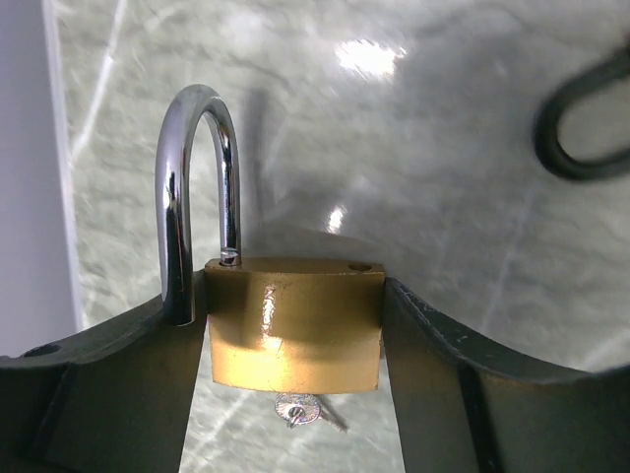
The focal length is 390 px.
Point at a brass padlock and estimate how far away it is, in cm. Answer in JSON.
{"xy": [296, 322], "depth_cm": 13.8}
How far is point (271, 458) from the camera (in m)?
0.209
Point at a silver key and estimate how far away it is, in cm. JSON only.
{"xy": [300, 409], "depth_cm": 17.4}
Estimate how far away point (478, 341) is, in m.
0.085
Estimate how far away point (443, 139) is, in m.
0.128
